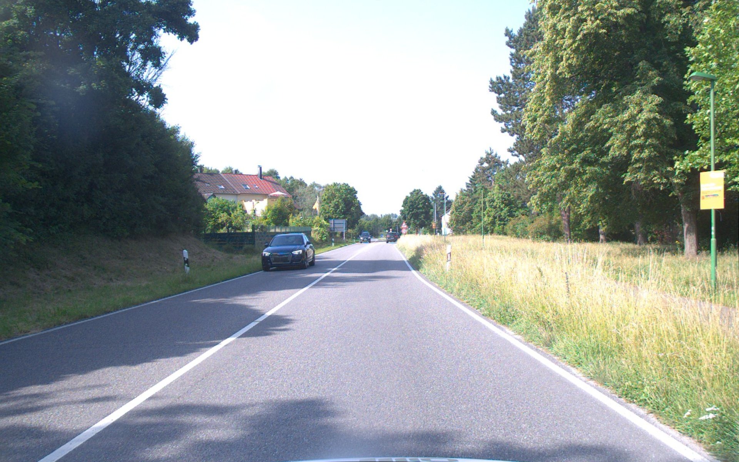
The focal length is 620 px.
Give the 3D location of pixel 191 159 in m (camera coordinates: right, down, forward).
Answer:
(-10.48, -3.66, 35.33)

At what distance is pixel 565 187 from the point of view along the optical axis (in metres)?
34.7

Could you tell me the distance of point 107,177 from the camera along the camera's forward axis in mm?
23559

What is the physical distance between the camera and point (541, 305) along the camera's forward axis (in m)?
9.39

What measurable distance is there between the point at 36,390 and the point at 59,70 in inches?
640

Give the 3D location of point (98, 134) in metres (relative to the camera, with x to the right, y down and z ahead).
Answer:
(-10.89, -3.46, 24.44)

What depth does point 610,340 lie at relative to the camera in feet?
23.6

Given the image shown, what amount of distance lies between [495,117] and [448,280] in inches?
1560

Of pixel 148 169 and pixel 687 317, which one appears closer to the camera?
pixel 687 317

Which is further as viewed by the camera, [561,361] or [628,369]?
[561,361]

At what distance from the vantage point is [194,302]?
45.5ft

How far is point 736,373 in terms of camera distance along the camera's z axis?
485 cm

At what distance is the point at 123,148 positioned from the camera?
2421cm

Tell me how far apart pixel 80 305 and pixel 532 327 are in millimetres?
10224

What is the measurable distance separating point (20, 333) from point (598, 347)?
8737 mm

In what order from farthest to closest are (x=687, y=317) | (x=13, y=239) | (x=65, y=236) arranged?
(x=65, y=236)
(x=13, y=239)
(x=687, y=317)

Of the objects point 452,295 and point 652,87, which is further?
point 652,87

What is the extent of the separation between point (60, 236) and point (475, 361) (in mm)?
18521

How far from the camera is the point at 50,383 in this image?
6.53m

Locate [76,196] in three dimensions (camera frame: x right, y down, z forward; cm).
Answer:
(-1038, -101, 2153)

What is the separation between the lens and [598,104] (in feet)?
99.8

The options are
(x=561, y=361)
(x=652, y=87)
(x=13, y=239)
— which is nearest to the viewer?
(x=561, y=361)

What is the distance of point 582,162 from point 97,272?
21.3 m
